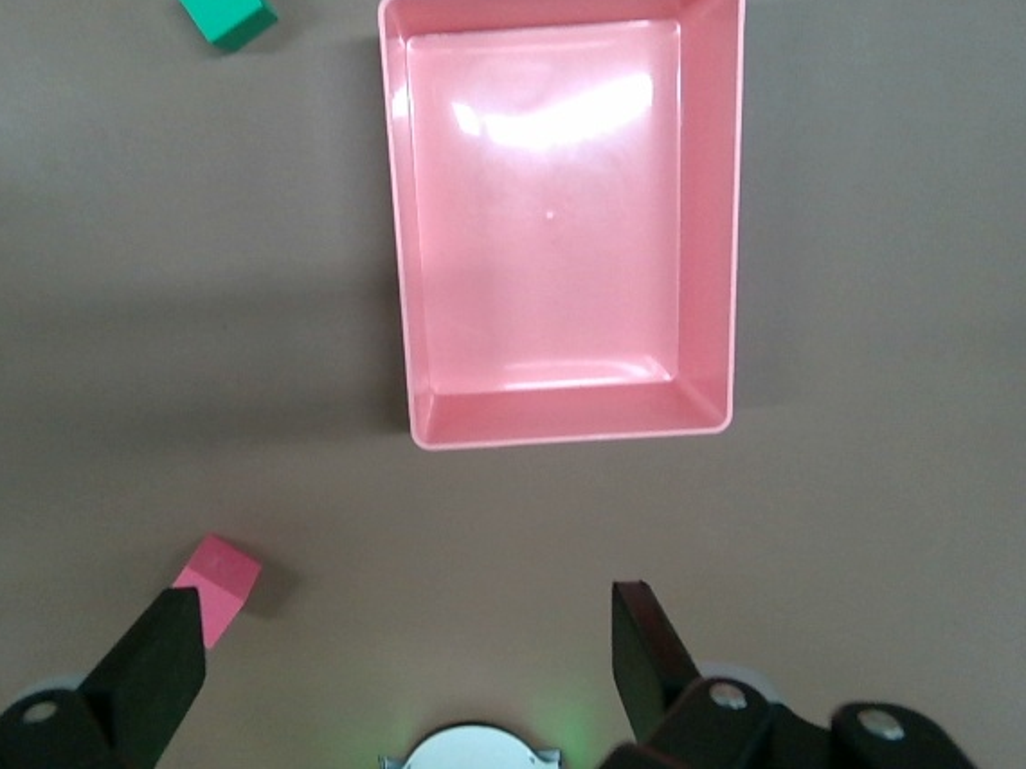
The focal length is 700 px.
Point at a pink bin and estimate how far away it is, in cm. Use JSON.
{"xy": [564, 112], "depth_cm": 55.9}
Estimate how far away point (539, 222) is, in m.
0.581
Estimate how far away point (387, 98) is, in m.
0.464
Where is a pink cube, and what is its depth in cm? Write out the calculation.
Pixel: (224, 575)
Edge pixels: (182, 571), (240, 609)
Size in pixels = sqrt((240 - 182)**2 + (609 - 571)**2) = 69 px
Real size ~ 6.1 cm
Distance = focal length * real size / size in pixels = 700 * 6.1 / 69 = 61.9 cm
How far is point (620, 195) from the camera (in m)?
0.573
